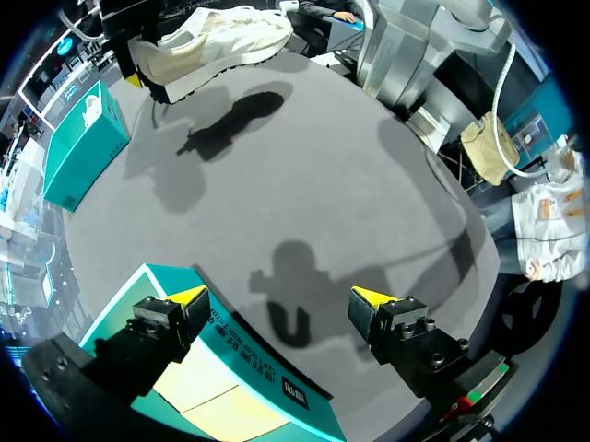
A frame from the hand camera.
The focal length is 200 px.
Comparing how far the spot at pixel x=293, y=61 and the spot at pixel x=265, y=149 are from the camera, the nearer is the spot at pixel x=265, y=149.
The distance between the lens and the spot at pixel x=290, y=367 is 0.272 metres.
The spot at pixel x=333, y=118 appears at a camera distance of 0.407 metres.
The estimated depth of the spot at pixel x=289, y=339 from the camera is 0.287 metres.
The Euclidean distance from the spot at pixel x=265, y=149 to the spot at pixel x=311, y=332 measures 0.355 metres.
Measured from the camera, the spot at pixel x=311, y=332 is 0.291 metres away.
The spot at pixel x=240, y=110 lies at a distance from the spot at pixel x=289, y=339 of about 0.490 metres.
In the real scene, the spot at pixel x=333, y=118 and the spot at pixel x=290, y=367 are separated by 0.528 metres, point to point.
